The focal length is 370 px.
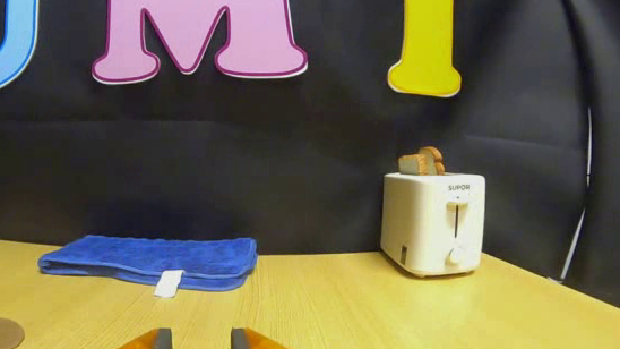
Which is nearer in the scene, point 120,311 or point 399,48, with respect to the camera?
point 120,311

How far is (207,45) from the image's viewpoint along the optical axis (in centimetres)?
57.7

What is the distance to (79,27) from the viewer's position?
51.9 cm

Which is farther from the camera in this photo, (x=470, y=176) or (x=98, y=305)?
(x=470, y=176)

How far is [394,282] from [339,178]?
24.5 cm

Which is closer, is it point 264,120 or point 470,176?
point 470,176

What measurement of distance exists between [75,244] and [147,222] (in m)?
0.155

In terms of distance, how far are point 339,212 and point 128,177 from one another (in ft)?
1.345

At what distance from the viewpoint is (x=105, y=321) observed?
33.3 centimetres

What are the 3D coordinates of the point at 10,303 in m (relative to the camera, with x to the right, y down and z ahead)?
(-0.367, 0.196, 0.317)

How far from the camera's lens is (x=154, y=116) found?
0.591 meters

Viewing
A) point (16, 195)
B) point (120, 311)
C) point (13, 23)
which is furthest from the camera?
point (16, 195)

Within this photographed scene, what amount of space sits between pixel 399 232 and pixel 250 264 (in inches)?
10.16

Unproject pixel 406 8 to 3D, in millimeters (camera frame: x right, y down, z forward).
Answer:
(206, -344, 608)

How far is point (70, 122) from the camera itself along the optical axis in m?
0.558

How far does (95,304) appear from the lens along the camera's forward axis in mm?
377

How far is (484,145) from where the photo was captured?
68.0 centimetres

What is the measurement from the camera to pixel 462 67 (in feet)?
2.119

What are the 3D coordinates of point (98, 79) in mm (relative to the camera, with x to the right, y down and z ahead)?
(-371, -201, 553)

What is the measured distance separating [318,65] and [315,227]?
34.0 centimetres

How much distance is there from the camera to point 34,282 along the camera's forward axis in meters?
0.407

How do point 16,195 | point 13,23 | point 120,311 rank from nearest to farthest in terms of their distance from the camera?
point 120,311 → point 13,23 → point 16,195

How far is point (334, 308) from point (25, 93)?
0.689 metres
